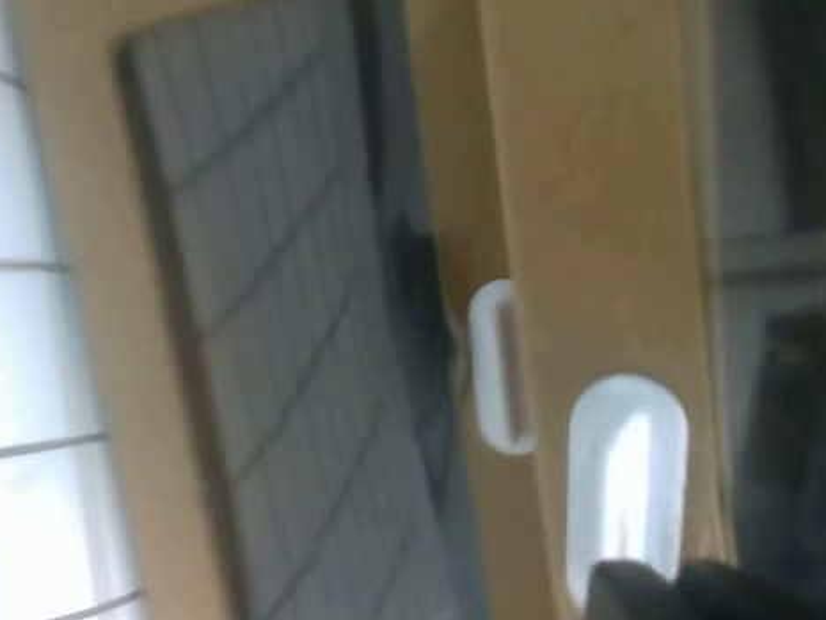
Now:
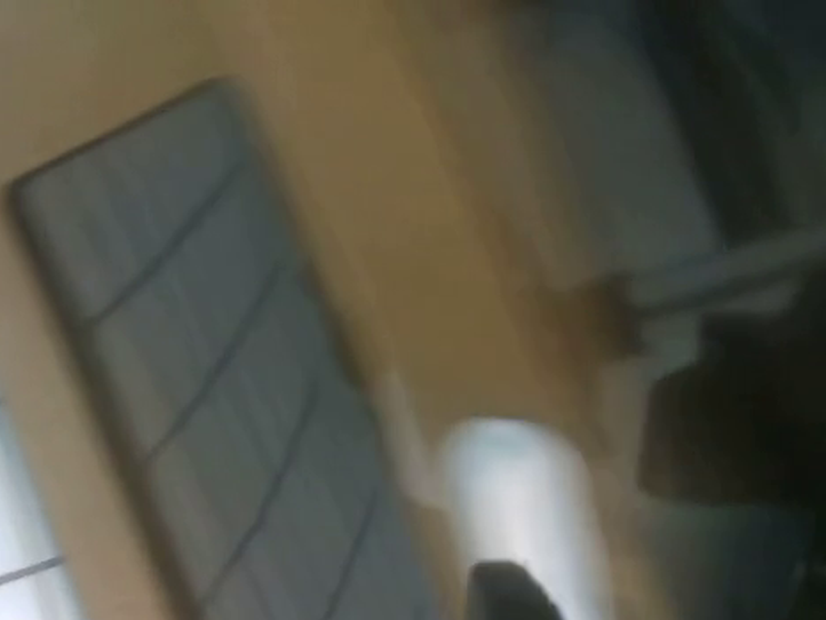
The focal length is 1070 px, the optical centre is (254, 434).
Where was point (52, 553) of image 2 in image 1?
[95, 428]
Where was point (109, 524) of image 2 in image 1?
[162, 408]
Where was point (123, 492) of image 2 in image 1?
[182, 379]
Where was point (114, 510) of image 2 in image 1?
[170, 395]
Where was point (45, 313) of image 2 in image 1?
[134, 183]
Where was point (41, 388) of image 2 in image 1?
[117, 259]
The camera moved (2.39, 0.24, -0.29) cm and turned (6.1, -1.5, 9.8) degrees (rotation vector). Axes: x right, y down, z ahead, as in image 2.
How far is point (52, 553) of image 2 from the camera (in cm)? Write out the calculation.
Match in image 1: (95, 428)
Lens distortion: small
With the camera's turn undone = (95, 428) rotated by (-6.1, 1.5, -9.8) degrees = (134, 566)
Parallax in x = 134 - 52 = 82 px
Pixels from centre = 134 - 254 = -120 px
Depth = (focal length * move right - pixels from centre * move ahead) / parallax = (1070 * 2.39 - (-120) * (-0.29)) / 82 = (2557.3 - 34.8) / 82 = 2522.5 / 82 = 30.8 cm
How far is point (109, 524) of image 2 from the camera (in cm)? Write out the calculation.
Match in image 1: (162, 408)
Lens distortion: small
With the camera's turn undone = (162, 408) rotated by (-6.1, 1.5, -9.8) degrees = (196, 535)
Parallax in x = 196 - 109 = 87 px
Pixels from centre = 196 - 254 = -58 px
Depth = (focal length * move right - pixels from centre * move ahead) / parallax = (1070 * 2.39 - (-58) * (-0.29)) / 87 = (2557.3 - 16.82) / 87 = 2540.48 / 87 = 29.2 cm
